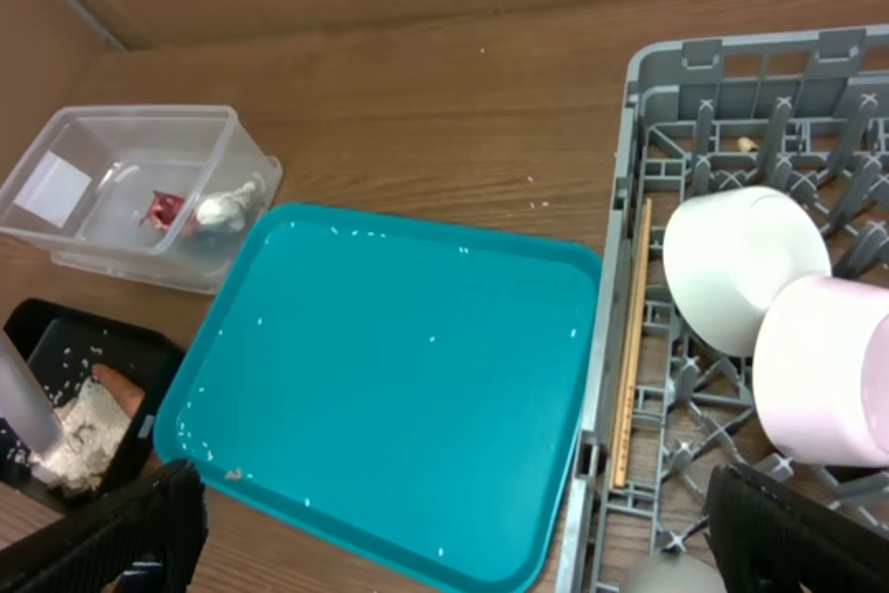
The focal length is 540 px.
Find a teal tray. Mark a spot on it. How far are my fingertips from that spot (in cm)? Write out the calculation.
Where the fingertips would meet: at (455, 490), depth ~ 9.5 cm
Teal tray: at (371, 409), depth ~ 48.7 cm
Forward = object depth - fingertip depth = 48.7 - 9.5 = 39.2 cm
Right of the fingertips ~ -7.7 cm
Down from the fingertips ~ 7.1 cm
Straight-line distance = sqrt(forward**2 + right**2 + down**2) = sqrt(39.2**2 + (-7.7)**2 + 7.1**2) = 40.6 cm
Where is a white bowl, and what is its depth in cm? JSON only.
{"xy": [744, 246], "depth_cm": 32.4}
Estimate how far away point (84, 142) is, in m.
0.719
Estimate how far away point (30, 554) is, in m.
0.061
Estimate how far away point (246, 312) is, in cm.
58.3
